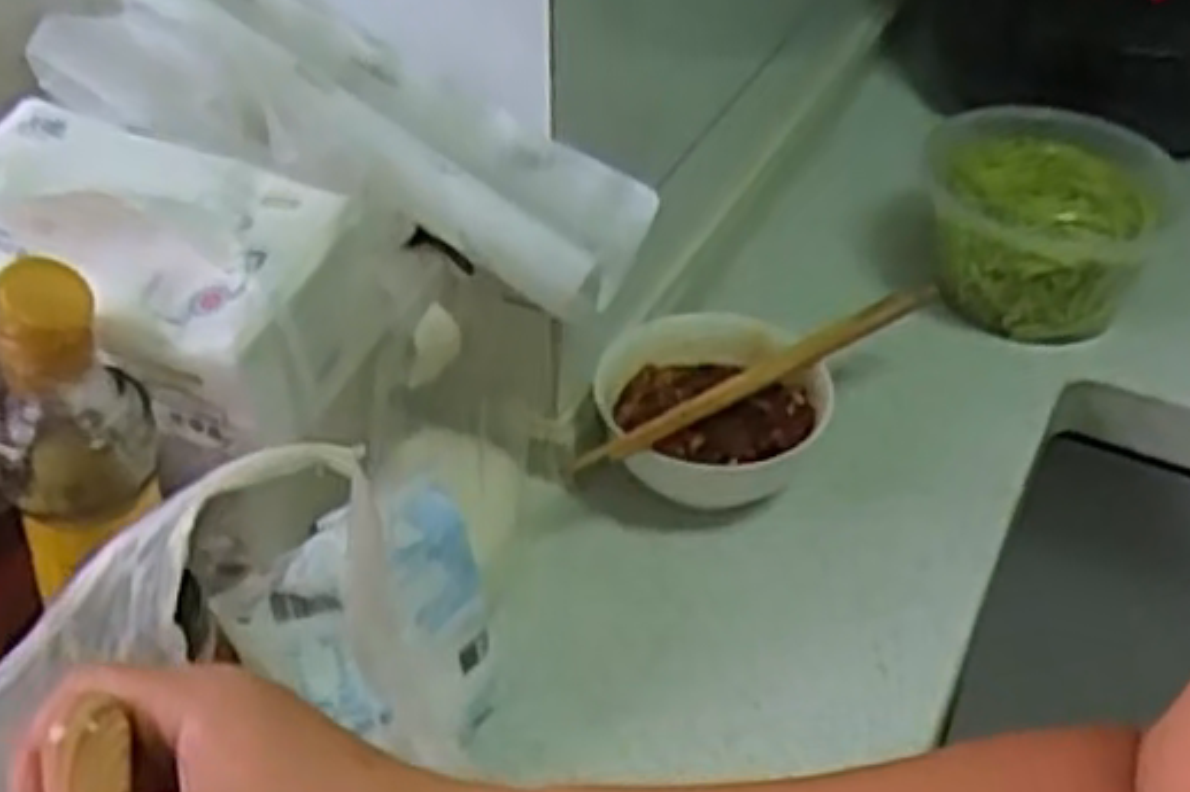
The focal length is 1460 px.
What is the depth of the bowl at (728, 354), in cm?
80.0
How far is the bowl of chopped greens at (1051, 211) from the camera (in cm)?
97.9
